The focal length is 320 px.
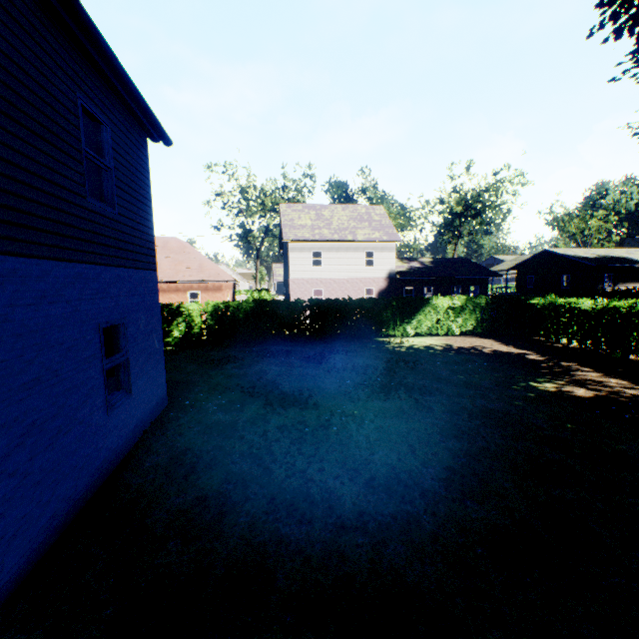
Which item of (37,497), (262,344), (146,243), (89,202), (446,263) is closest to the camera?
(37,497)

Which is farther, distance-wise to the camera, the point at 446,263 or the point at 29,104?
the point at 446,263

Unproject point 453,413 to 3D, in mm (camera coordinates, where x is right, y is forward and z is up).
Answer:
(3203, 7621, -2251)

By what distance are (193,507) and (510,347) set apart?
48.7ft

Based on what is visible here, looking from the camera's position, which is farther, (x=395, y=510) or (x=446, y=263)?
(x=446, y=263)

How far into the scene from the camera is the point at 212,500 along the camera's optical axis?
4707 mm

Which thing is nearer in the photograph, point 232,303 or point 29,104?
point 29,104

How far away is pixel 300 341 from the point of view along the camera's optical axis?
56.2 ft

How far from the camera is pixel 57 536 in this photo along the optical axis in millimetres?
4047

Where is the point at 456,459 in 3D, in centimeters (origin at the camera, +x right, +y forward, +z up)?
(244, 567, -249)

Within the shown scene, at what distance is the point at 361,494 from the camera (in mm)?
4785

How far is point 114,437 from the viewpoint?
5.59m

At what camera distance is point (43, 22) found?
13.5 feet

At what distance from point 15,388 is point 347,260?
1098 inches

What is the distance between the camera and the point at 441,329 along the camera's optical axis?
748 inches

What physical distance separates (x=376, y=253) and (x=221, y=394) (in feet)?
79.6

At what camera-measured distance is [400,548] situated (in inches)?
150

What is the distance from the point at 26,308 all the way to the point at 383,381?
8.60 metres

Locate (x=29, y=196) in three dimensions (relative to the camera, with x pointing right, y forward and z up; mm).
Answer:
(-3424, 3771, 1456)

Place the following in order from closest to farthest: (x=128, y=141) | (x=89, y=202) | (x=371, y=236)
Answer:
1. (x=89, y=202)
2. (x=128, y=141)
3. (x=371, y=236)

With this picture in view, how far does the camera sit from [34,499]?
3.68m

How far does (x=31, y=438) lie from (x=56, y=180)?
3.30 metres

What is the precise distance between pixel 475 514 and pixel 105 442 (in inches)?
228
